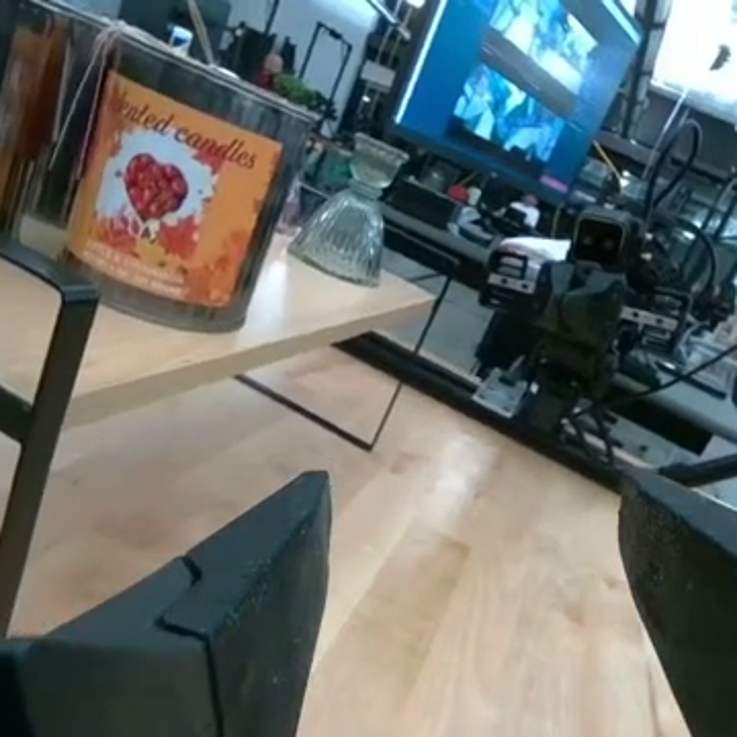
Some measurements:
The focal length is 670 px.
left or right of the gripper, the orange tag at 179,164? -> left
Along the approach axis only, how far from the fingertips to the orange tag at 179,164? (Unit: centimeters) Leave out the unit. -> 14.1
